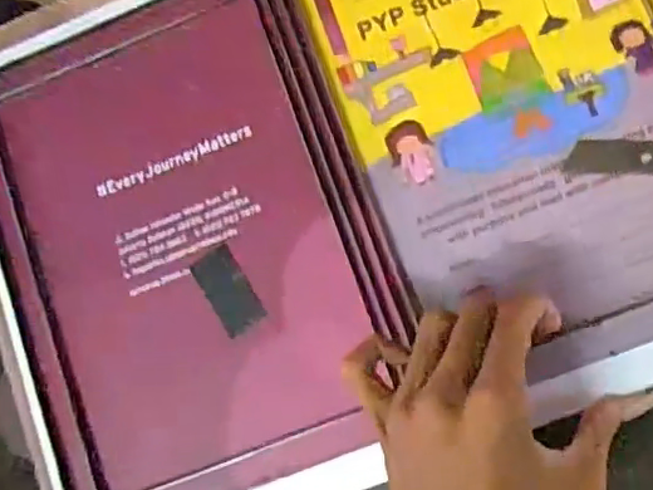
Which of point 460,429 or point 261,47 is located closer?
point 460,429

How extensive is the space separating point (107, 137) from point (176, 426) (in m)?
0.163

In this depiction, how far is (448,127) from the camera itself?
0.366 meters

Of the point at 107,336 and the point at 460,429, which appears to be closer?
the point at 460,429

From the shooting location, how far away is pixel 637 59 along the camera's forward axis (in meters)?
0.341

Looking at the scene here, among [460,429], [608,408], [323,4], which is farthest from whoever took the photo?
[323,4]

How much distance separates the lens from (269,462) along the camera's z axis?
37.9 cm

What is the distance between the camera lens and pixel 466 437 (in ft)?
0.920

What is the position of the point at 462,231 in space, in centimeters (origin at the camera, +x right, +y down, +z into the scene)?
(7.0, -0.7, 35.8)

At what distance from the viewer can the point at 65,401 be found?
0.410 metres

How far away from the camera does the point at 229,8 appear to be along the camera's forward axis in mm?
403

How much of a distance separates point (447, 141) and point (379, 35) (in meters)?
0.069

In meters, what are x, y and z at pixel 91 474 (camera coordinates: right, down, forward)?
(-0.123, 0.122, 0.401)

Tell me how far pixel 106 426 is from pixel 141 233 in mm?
105

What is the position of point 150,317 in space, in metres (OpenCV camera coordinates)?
(-0.092, 0.039, 0.397)

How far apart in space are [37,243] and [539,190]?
274 millimetres

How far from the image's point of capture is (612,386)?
1.076ft

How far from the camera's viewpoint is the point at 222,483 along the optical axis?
38.2 cm

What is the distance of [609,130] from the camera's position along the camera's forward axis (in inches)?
13.44

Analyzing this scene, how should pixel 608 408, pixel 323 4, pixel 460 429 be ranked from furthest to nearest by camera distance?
1. pixel 323 4
2. pixel 608 408
3. pixel 460 429

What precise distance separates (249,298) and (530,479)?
0.177m

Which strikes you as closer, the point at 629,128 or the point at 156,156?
the point at 629,128

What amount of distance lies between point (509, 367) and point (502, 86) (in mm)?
152
